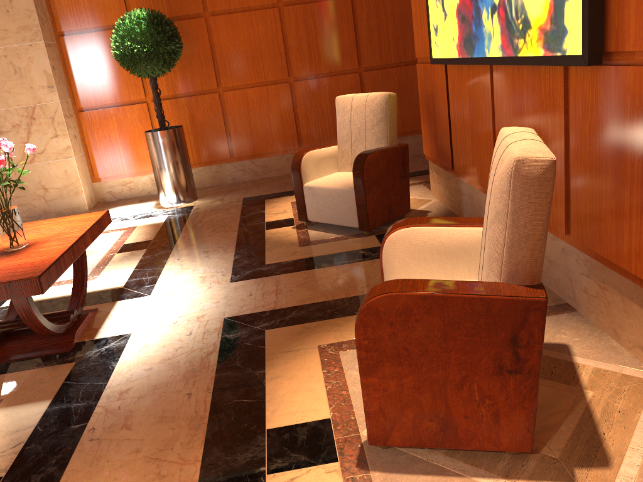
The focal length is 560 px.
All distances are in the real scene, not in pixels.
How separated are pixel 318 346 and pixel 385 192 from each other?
174 cm

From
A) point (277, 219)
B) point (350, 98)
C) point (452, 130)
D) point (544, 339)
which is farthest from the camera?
point (277, 219)

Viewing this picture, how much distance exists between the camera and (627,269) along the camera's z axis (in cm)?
209

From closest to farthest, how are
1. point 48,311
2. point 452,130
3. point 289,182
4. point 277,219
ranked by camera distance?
point 48,311 → point 452,130 → point 277,219 → point 289,182

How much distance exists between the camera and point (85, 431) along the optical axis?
7.25ft

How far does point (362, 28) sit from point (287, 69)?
0.94 metres

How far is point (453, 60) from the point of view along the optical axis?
3.45 meters

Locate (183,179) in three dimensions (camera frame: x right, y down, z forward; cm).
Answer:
(-143, -40, 573)

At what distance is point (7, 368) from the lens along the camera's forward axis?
9.25 feet

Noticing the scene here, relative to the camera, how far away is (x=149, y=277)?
151 inches

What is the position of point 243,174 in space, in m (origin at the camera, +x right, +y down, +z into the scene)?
(-0.92, -0.52, 6.53)

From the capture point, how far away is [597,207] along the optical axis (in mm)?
2230

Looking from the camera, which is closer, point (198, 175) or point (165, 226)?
point (165, 226)

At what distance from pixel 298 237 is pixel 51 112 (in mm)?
3322

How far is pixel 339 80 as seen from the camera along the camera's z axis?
20.7 ft

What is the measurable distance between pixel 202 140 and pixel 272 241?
8.45 feet

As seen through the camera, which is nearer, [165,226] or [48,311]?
[48,311]

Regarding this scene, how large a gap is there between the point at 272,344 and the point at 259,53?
426 centimetres

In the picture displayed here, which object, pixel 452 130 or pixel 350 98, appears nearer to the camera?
pixel 452 130

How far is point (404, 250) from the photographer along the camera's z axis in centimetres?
226

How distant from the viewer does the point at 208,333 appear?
2886mm

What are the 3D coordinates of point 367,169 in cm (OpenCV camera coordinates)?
(32, -34, 390)

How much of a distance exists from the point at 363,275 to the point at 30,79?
436 centimetres
